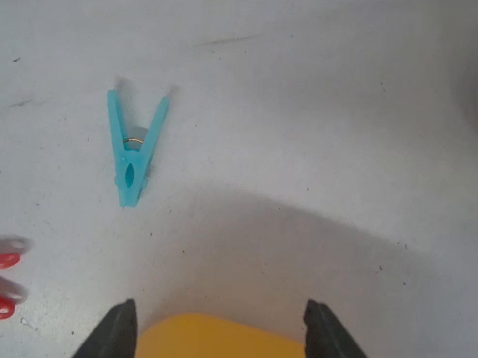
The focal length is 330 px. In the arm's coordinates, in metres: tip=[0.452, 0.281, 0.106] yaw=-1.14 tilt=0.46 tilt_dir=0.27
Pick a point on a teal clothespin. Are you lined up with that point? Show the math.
Teal clothespin: at (133, 159)
Where the gripper would land: (211, 233)
Offset right in the picture ≈ -0.040 m
Offset up in the picture ≈ 0.039 m
Picture right, in the arm's axes = (cos(yaw), sin(yaw)) = (cos(-1.14), sin(-1.14)) = (0.418, -0.909)
Picture up, in the arm's axes = (-sin(yaw), cos(yaw)) = (0.909, 0.418)
Move = offset right × picture right + offset up × picture up = -0.040 × (0.418, -0.909) + 0.039 × (0.909, 0.418) = (0.019, 0.053) m
Target = tip + move = (0.452, 0.281) + (0.019, 0.053) = (0.471, 0.334) m
Distance to move = √(0.019² + 0.053²) = 0.056 m
Lined up (within 0.02 m)? 0.056 ≥ 0.02, so no
